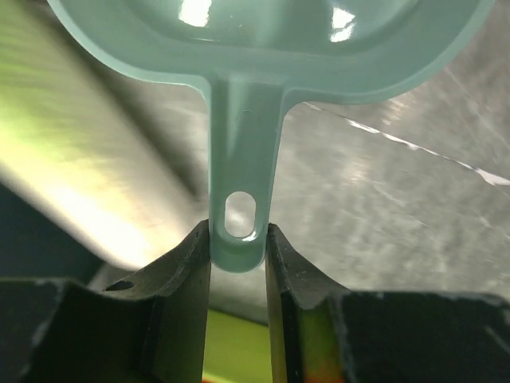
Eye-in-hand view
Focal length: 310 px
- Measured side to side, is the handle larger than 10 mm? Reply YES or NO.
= YES
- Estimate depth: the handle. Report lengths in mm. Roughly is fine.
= 111
